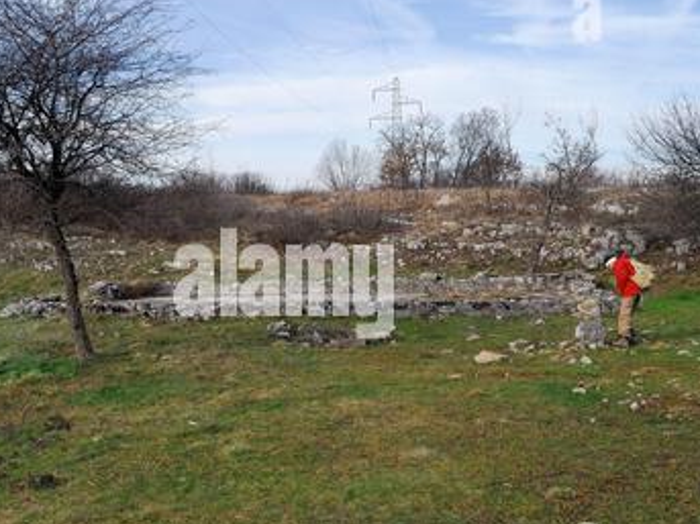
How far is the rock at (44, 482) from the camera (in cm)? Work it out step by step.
Opposite edges: (28, 482), (60, 480)
Actual size ~ 29.6 cm
Size in pixels = sqrt((60 - 28)**2 + (482 - 480)**2) = 32 px
Focal length ~ 810 px
Depth = focal length * actual size / size in pixels = 810 * 29.6 / 32 = 749.2 cm
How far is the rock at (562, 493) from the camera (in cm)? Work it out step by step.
Opposite edges: (544, 495), (575, 492)
Actual size ~ 25.3 cm
Size in pixels = sqrt((575 - 544)**2 + (495 - 492)**2) = 31 px
Depth = focal length * actual size / size in pixels = 810 * 25.3 / 31 = 661.1 cm
